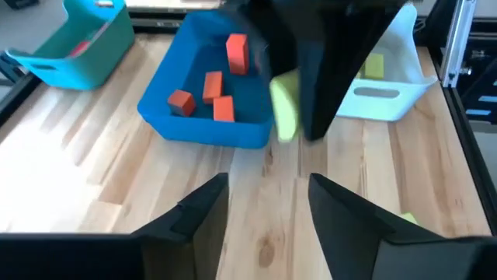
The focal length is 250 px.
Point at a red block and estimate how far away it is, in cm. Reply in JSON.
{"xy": [180, 100], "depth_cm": 39.1}
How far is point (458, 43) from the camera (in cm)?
39.9
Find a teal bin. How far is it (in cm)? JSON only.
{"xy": [92, 66], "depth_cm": 43.1}
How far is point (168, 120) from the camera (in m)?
0.334
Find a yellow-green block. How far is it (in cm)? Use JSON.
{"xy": [375, 61], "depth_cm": 44.2}
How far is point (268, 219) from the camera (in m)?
0.309
